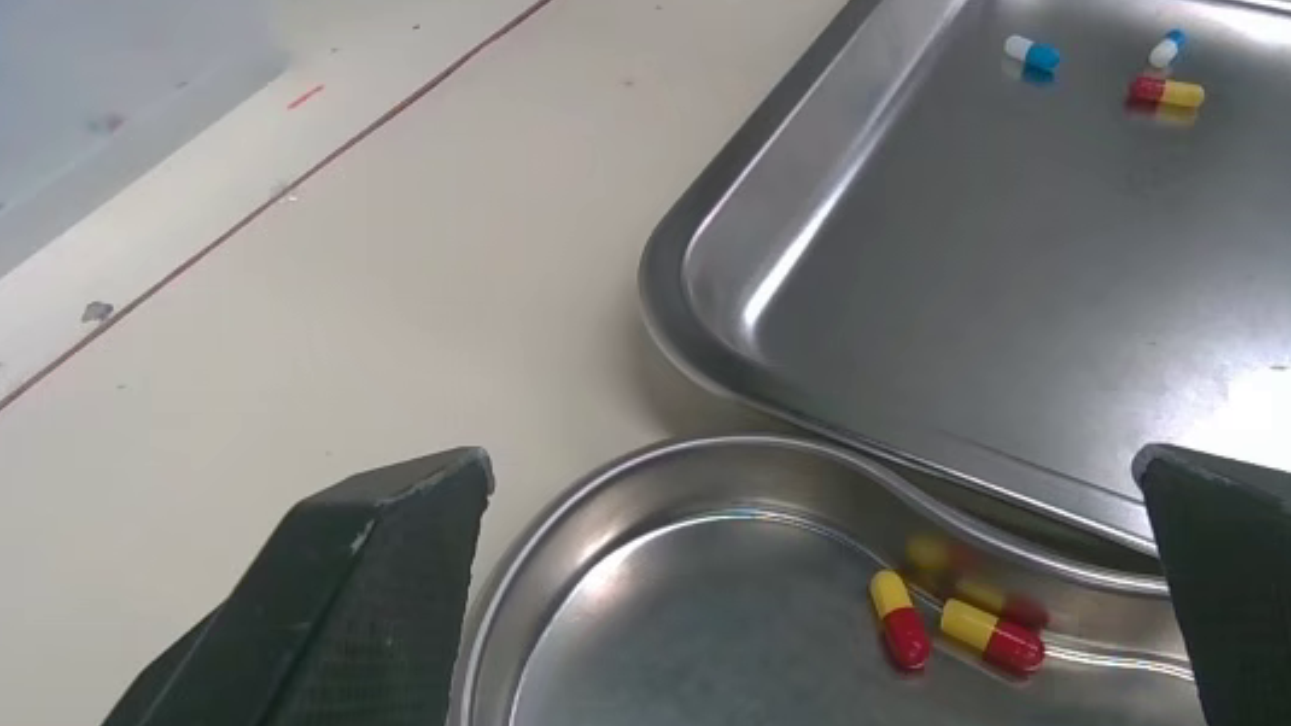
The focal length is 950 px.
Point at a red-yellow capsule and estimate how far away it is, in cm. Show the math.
Location: (906, 633)
Endpoints: (885, 573), (917, 669)
Span in the image = sqrt((917 - 885)**2 + (669 - 573)**2) = 101 px
Actual span ~ 2.0 cm
Depth = focal length * actual span / span in the image = 950 * 2.0 / 101 = 18.8 cm
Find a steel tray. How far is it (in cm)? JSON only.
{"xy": [964, 268], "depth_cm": 26.3}
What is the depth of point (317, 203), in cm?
28.3
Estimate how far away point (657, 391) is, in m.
0.231
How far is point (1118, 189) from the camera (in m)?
0.284
